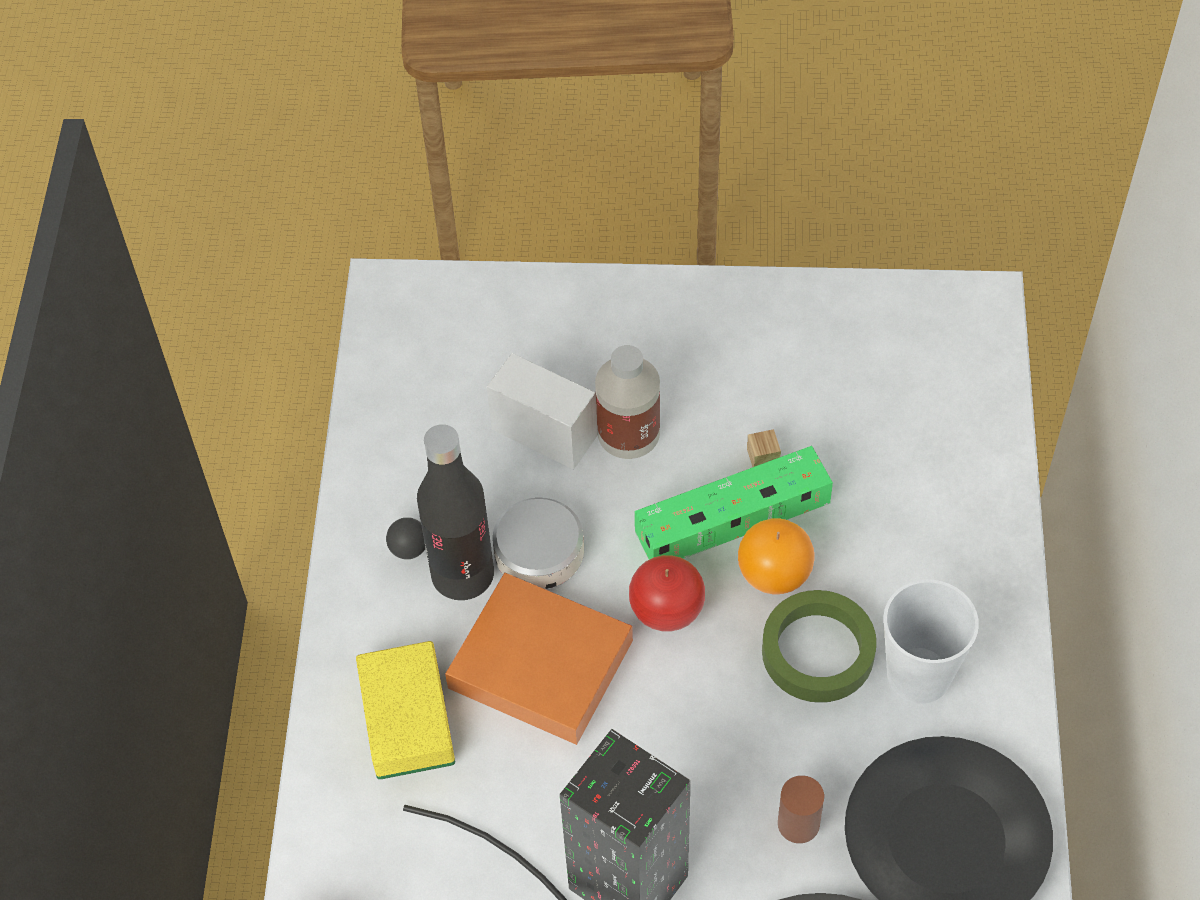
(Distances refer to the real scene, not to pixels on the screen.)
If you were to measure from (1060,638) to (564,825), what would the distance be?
89.6 cm

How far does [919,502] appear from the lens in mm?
2045

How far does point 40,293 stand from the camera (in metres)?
1.960

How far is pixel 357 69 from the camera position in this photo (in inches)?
134.56

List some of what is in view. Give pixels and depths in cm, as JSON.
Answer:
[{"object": "bottle", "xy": [628, 404], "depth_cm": 200.4}, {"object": "ball", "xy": [405, 538], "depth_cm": 199.4}]

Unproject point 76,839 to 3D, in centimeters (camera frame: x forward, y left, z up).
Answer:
(210.6, 51.7, -38.4)

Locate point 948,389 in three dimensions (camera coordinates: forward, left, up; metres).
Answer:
(2.115, -0.345, 0.060)

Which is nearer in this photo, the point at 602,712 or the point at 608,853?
the point at 608,853

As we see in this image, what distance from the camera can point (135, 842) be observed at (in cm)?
233.3

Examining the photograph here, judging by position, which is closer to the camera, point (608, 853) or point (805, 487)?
point (608, 853)

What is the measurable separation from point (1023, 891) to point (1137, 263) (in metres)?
0.620

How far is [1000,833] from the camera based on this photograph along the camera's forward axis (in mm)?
1856

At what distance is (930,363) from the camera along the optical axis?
213.2 centimetres

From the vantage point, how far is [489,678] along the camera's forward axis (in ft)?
6.297

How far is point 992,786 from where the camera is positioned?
6.149 feet

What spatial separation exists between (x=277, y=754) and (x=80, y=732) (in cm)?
67.6

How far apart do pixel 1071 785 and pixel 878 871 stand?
57.2cm

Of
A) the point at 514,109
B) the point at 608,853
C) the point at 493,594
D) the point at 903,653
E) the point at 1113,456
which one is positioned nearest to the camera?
the point at 608,853
